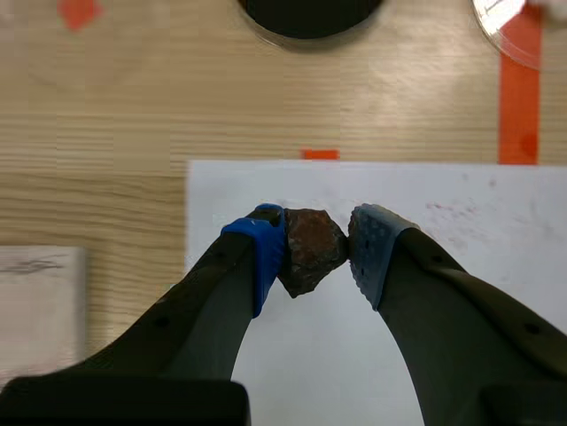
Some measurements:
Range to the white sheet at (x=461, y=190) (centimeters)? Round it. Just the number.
18
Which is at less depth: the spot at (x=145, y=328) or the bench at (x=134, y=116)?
spot at (x=145, y=328)
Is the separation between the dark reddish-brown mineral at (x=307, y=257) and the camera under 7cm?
No.
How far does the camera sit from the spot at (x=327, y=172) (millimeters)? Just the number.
184
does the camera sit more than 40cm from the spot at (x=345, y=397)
No.
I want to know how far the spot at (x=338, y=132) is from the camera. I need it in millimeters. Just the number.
184
